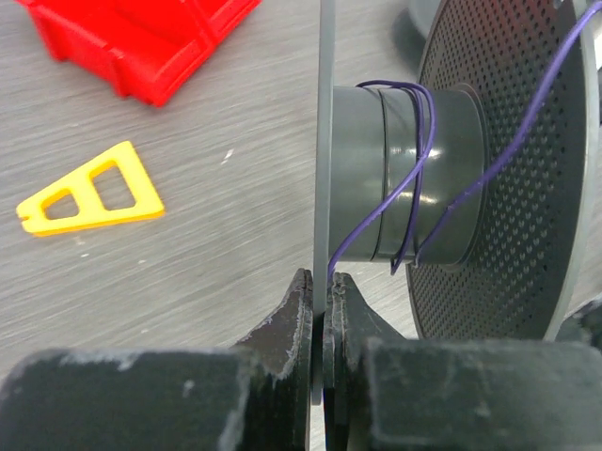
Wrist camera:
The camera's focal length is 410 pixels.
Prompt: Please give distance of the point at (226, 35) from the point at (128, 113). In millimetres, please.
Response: Roughly 165 millimetres.

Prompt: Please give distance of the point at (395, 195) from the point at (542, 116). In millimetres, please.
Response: Roughly 57 millimetres.

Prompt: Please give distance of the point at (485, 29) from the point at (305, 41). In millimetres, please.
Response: Roughly 501 millimetres.

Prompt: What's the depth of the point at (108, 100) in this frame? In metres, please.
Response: Depth: 0.509 metres.

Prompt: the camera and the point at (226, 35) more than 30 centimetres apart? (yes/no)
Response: Yes

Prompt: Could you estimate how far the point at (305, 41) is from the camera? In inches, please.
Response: 23.6 inches, roughly.

